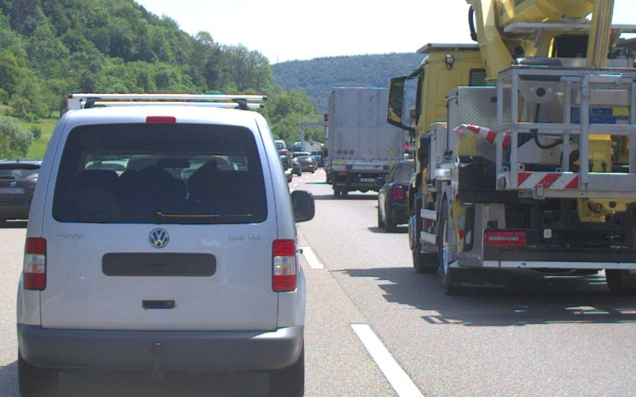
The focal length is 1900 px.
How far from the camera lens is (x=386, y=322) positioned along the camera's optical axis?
17.3m

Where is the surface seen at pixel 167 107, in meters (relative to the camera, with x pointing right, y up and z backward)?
(-0.99, 0.59, -12.45)

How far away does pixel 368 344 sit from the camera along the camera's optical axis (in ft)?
49.8

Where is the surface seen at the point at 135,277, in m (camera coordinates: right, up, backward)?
(-1.03, -0.45, -10.68)

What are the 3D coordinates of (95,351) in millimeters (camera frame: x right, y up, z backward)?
(-1244, -853, -10610)

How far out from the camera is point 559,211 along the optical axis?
19.1 m

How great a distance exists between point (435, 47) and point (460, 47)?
0.33m

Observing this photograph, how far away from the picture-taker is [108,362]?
10630 millimetres

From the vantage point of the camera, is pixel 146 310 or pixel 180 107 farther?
pixel 180 107

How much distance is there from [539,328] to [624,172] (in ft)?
7.06

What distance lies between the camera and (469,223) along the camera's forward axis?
1984 cm

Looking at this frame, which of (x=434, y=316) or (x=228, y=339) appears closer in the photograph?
(x=228, y=339)

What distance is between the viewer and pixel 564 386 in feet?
41.6

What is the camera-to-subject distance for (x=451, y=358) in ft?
46.6

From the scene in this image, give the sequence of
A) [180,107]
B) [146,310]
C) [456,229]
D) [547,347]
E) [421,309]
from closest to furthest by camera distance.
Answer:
[146,310] → [180,107] → [547,347] → [421,309] → [456,229]

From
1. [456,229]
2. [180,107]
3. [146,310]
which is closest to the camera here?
[146,310]

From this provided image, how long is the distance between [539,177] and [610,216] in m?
1.36

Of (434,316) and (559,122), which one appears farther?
(559,122)

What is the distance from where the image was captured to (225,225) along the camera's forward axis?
10.7 m

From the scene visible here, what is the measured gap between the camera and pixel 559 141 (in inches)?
736

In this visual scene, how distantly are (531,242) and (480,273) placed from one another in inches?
24.0

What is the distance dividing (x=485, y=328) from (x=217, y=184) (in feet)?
21.1

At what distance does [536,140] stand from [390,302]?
2.96 metres
